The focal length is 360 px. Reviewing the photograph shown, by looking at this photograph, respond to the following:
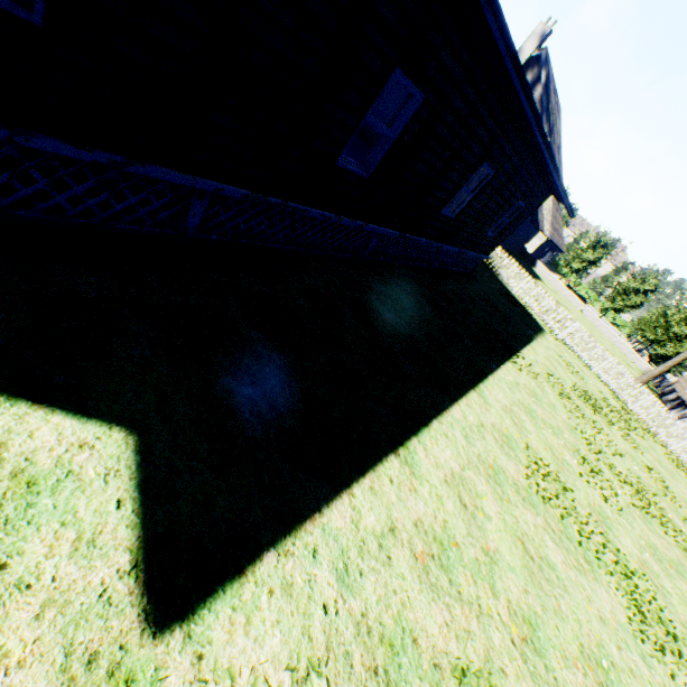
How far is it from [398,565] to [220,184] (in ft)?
17.4

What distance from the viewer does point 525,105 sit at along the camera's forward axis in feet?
19.0

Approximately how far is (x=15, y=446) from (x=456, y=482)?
5364 mm

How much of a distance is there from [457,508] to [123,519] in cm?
432

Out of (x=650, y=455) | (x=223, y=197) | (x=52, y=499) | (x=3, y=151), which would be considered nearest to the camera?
(x=52, y=499)

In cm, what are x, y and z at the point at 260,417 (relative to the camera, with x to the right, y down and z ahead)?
(-97, 85, 415)

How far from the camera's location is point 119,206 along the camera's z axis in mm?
4466

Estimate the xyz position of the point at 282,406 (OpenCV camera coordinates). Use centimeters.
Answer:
(-76, 78, 448)

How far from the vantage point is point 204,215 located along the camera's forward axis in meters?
5.37

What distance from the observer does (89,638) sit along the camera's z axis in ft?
7.32

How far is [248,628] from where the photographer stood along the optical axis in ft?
9.10

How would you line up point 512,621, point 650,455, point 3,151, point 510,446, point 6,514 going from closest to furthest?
1. point 6,514
2. point 3,151
3. point 512,621
4. point 510,446
5. point 650,455

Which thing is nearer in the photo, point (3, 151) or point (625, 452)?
point (3, 151)

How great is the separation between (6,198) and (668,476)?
68.5ft

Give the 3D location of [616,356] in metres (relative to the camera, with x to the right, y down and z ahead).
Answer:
(25.58, 1.21, 33.99)

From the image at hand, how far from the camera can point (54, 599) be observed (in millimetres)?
2247

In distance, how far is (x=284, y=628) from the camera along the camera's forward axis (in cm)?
292

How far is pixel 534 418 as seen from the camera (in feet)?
31.6

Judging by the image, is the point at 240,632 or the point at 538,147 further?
the point at 538,147

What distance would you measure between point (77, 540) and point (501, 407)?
848cm

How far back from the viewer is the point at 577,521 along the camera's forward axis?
7.17 meters

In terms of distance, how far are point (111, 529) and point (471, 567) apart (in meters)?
4.17

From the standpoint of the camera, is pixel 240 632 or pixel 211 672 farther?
pixel 240 632
